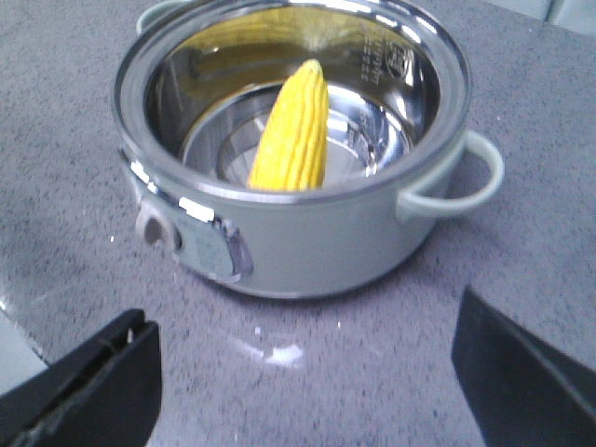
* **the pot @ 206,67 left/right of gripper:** left
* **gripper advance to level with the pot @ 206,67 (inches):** 11.8
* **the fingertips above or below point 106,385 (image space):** above
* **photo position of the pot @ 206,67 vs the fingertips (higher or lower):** higher
